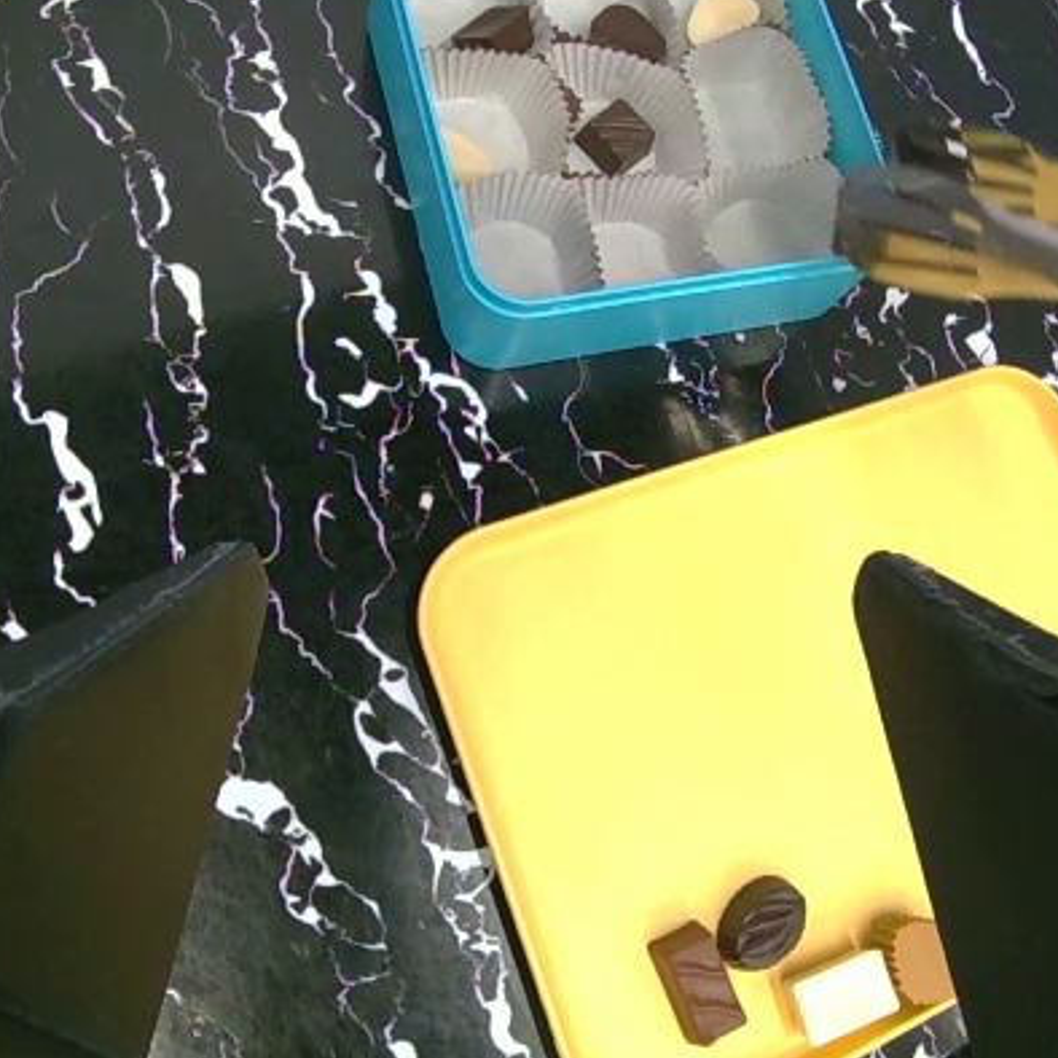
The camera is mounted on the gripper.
1. The chocolate located at 763,925: how long?
3.5 cm.
2. Range to the chocolate located at 763,925?
36.6 cm.
